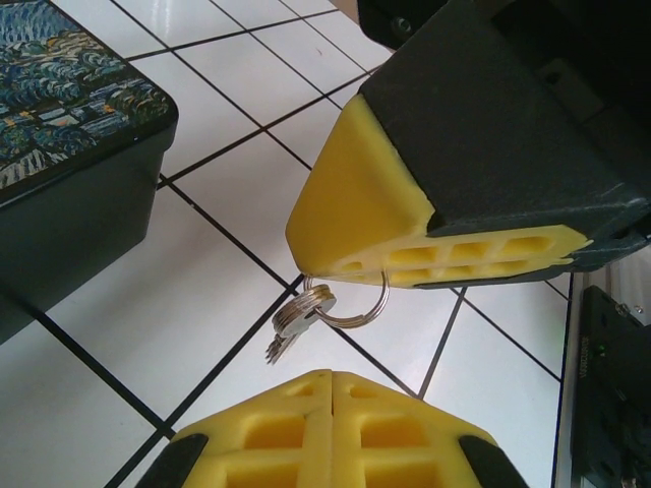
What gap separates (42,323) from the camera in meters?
0.17

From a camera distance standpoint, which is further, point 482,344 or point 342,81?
point 342,81

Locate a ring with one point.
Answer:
[357,305]

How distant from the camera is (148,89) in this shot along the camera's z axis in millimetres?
159

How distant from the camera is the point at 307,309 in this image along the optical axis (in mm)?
92

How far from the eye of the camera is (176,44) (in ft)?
1.07

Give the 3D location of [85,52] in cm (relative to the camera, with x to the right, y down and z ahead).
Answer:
(-9.2, -7.5, 15.5)

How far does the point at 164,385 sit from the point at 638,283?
0.51 m

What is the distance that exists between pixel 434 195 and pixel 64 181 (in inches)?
4.44

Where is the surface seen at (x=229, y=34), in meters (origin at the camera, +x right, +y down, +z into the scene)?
(-0.087, -0.197, 0.371)

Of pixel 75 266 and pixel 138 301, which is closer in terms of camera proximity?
pixel 75 266

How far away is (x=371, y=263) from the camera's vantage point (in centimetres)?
9.0

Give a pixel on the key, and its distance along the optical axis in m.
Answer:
(296, 327), 0.096 m

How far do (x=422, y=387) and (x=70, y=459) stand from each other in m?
0.18

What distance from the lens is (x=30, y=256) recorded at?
136 mm

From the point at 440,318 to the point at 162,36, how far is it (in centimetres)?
31.0

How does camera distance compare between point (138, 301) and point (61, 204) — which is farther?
point (138, 301)

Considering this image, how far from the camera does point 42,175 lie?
0.390ft

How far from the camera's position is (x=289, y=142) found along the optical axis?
0.32 metres
